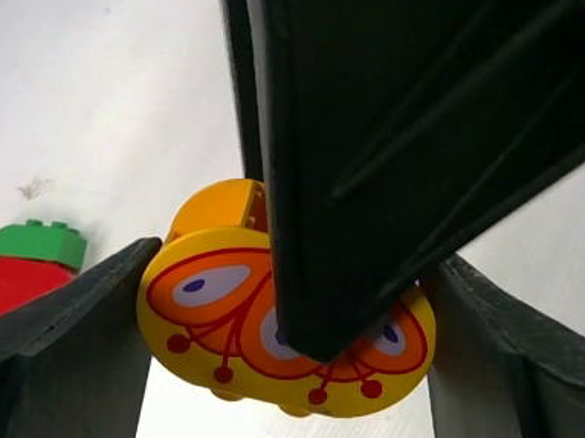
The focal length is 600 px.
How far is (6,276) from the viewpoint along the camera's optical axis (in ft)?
1.130

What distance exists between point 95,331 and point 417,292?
6.1cm

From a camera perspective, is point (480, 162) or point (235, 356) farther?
point (235, 356)

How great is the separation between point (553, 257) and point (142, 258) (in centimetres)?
28.2

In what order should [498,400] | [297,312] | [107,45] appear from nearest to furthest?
[498,400] < [297,312] < [107,45]

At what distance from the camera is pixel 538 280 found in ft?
1.121

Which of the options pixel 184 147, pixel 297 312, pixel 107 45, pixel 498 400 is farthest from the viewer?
pixel 107 45

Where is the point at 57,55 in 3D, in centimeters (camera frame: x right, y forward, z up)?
(-16.7, 42.2, 11.6)

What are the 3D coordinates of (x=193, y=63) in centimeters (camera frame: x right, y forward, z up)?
(-6.8, 40.8, 10.7)

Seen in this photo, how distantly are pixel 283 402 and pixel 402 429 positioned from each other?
222 mm

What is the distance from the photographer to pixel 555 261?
13.51 inches

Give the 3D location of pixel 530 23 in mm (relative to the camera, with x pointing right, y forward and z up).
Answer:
(32, 78, 26)

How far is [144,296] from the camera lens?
0.398ft

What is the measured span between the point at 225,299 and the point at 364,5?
0.066 metres

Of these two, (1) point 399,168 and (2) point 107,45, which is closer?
(1) point 399,168

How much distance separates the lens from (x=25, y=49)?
0.426 m

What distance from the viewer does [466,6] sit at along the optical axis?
0.262ft

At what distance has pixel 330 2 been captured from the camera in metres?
0.075

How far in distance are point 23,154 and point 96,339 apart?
1.115 feet

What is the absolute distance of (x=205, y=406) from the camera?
0.343 metres

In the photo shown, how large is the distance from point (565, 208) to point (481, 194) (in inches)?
11.38

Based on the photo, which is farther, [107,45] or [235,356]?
[107,45]

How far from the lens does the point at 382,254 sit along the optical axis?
0.329ft
